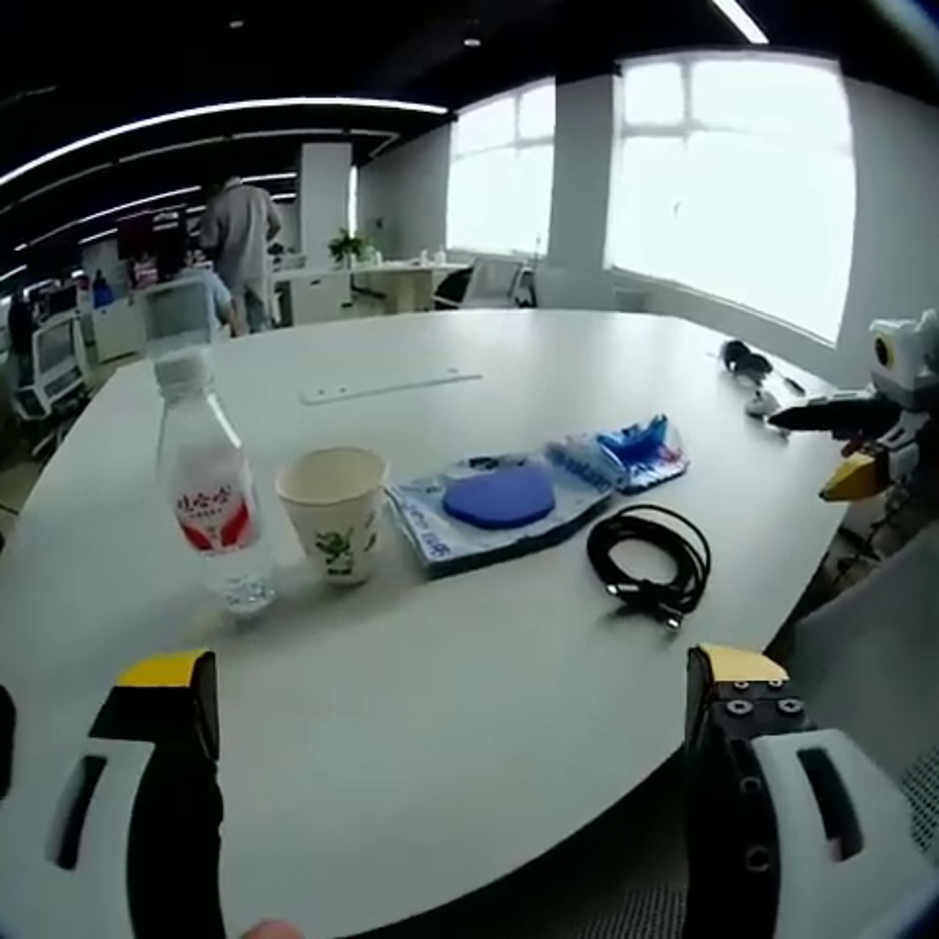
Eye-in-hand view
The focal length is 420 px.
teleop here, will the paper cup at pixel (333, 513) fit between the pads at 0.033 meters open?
No
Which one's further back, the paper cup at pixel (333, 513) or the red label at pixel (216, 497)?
The paper cup
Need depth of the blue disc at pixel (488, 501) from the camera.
Approximately 0.361 meters
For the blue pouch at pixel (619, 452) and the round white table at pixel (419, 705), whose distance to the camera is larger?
The blue pouch
